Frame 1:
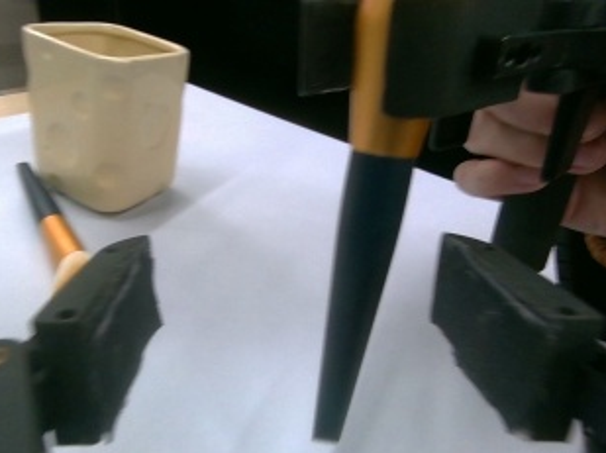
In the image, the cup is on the left.
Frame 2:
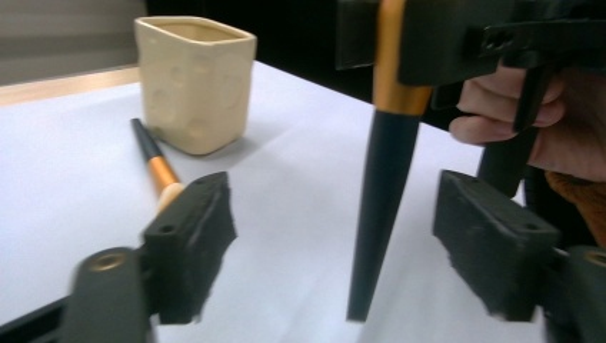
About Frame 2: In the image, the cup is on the left.
